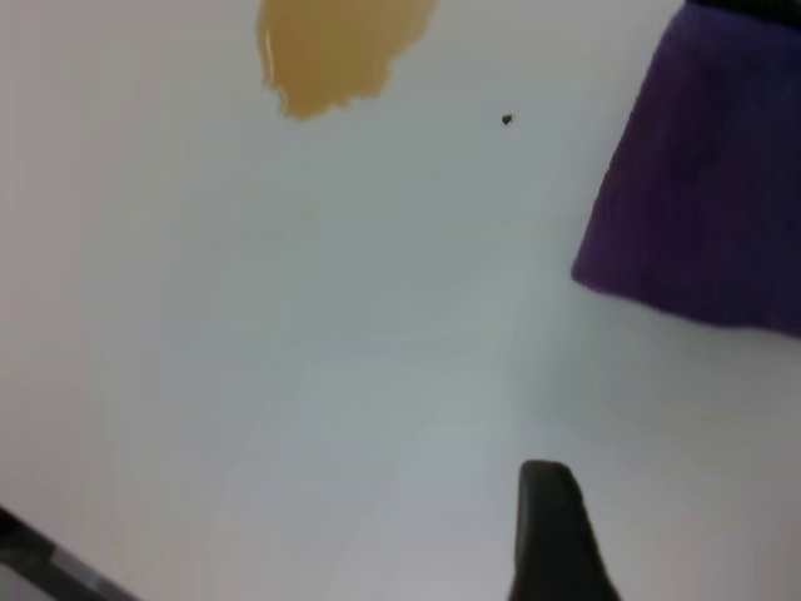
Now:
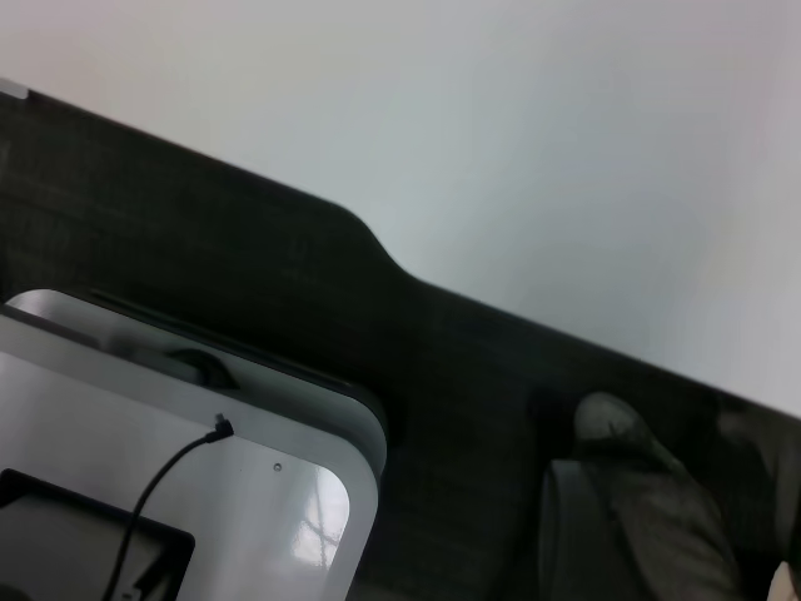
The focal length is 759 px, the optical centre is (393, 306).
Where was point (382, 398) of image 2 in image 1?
out of view
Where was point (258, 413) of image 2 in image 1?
out of view
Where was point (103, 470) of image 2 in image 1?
out of view
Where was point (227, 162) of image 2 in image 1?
out of view
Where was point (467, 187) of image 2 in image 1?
out of view
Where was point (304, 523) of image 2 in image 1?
out of view
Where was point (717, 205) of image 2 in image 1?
out of view
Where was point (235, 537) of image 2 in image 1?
out of view
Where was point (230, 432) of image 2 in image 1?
out of view
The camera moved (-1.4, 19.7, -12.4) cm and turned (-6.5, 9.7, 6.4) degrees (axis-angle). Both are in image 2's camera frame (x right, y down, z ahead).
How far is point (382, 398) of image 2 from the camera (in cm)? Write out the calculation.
In image 1: out of view, so can't triangulate
Estimated depth ≈ 125.5 cm
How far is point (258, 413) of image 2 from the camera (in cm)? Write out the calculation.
In image 1: out of view, so can't triangulate
Estimated depth ≈ 58.2 cm
